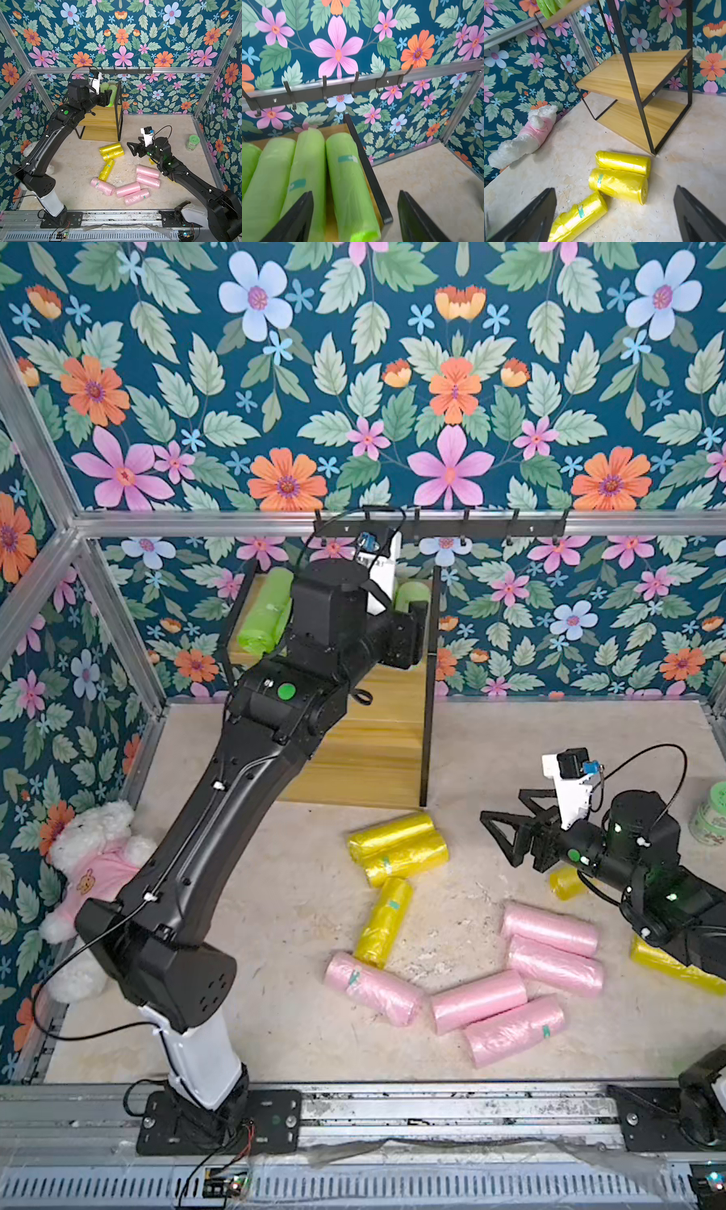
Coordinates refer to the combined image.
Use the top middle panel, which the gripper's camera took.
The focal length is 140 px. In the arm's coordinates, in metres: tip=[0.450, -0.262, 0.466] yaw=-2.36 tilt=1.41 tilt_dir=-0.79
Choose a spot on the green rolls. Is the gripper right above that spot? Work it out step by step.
Green rolls: at (275, 178)
Going straight down, the gripper lands at: (356, 229)
Error right in the image ≈ -0.099 m
Error up in the image ≈ 0.048 m
Image right, in the arm's axes = (cos(yaw), sin(yaw)) = (cos(-2.36), sin(-2.36)) = (-0.710, -0.704)
Image up, in the arm's axes = (-sin(yaw), cos(yaw)) = (0.704, -0.710)
Move = error right × image right + error up × image up = -0.099 × (-0.710, -0.704) + 0.048 × (0.704, -0.710) = (0.104, 0.036) m
Target = tip + move = (0.450, -0.262) + (0.104, 0.036) = (0.554, -0.226) m
Distance to move = √(0.104² + 0.036²) = 0.110 m
Lined up (within 0.02 m)? 0.110 ≥ 0.02, so no
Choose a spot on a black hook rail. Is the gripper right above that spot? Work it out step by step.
Black hook rail: at (317, 92)
Going straight down, the gripper lands at: (356, 229)
Error right in the image ≈ -0.099 m
Error up in the image ≈ 0.260 m
Image right, in the arm's axes = (cos(yaw), sin(yaw)) = (cos(-2.36), sin(-2.36)) = (-0.710, -0.704)
Image up, in the arm's axes = (-sin(yaw), cos(yaw)) = (0.704, -0.710)
Move = error right × image right + error up × image up = -0.099 × (-0.710, -0.704) + 0.260 × (0.704, -0.710) = (0.253, -0.115) m
Target = tip + move = (0.450, -0.262) + (0.253, -0.115) = (0.703, -0.377) m
Distance to move = √(0.253² + (-0.115)²) = 0.278 m
Lined up (within 0.02 m)? 0.278 ≥ 0.02, so no
